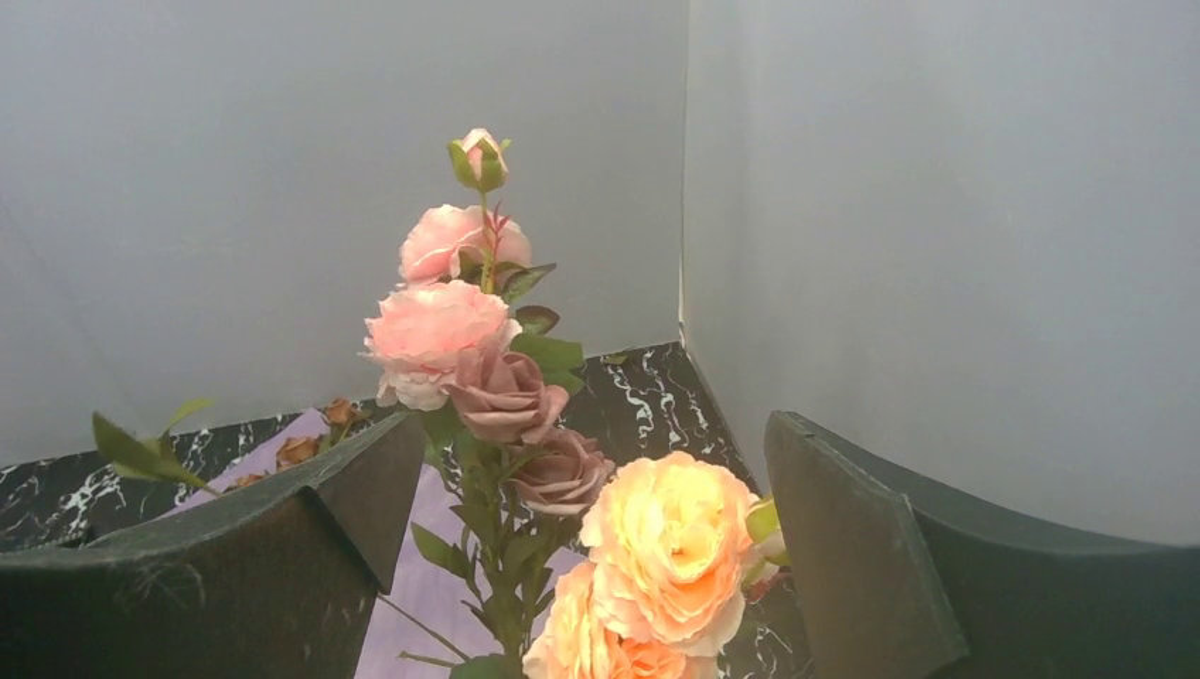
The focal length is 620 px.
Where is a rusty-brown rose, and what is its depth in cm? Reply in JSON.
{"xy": [510, 406], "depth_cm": 25.9}
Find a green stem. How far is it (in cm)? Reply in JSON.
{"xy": [398, 608], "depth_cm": 64.2}
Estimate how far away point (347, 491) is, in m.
0.105
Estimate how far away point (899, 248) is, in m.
0.375
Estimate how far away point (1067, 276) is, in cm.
26.3
